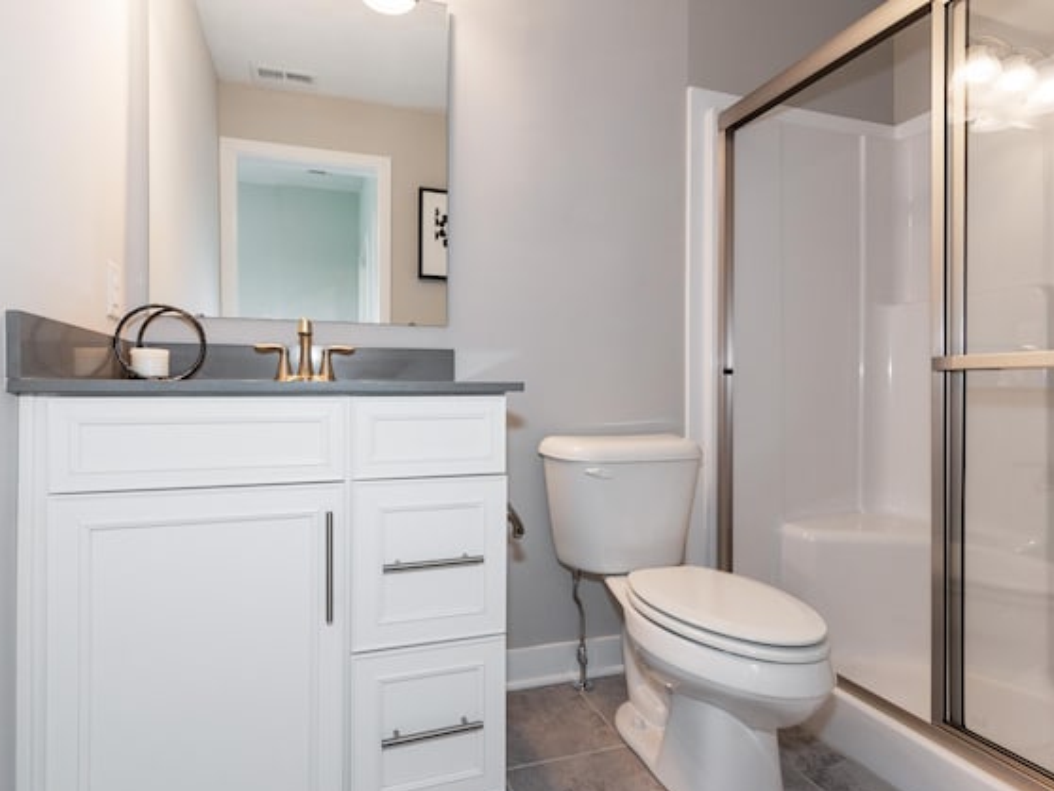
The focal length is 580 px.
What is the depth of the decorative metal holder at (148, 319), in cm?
135.4
